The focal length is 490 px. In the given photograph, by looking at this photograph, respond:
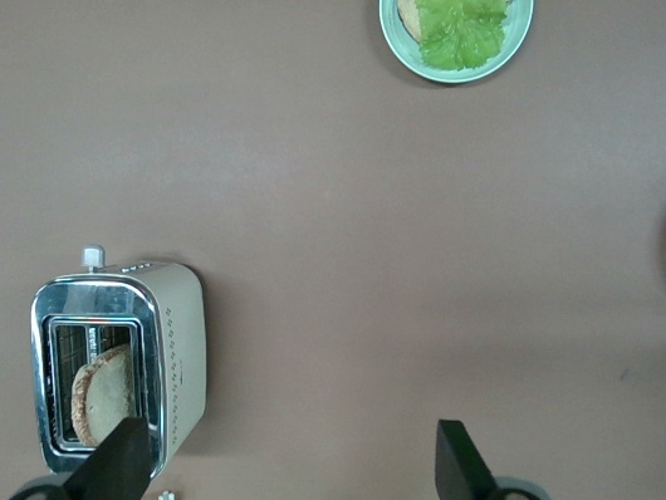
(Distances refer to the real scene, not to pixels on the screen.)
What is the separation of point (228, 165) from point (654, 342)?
0.65 metres

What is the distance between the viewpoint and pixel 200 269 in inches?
27.63

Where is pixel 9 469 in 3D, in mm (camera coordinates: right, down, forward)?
(-506, 343, 734)

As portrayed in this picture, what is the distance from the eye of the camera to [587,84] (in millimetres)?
665

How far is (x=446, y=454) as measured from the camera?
0.14m

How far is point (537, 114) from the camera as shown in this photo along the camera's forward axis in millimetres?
670

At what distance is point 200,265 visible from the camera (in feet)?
2.30

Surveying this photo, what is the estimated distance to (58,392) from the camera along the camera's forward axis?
0.54 metres

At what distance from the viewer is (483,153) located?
26.63 inches

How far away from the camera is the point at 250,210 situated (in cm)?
69.3

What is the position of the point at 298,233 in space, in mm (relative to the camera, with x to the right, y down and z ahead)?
(-49, -24, 692)

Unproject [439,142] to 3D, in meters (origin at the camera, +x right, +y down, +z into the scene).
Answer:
(0.146, -0.147, 0.677)

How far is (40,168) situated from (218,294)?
31.6 centimetres

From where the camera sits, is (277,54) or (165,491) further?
(165,491)

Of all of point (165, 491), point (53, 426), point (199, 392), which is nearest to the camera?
point (53, 426)

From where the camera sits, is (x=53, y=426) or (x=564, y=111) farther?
(x=564, y=111)

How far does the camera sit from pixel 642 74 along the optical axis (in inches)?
26.06

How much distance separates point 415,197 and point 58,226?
519 millimetres

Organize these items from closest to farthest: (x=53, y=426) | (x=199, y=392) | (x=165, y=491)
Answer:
(x=53, y=426), (x=199, y=392), (x=165, y=491)

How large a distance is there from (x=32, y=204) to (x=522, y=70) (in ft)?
2.36

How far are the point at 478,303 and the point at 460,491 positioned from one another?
23.48 inches

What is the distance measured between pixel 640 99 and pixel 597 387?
1.317 feet
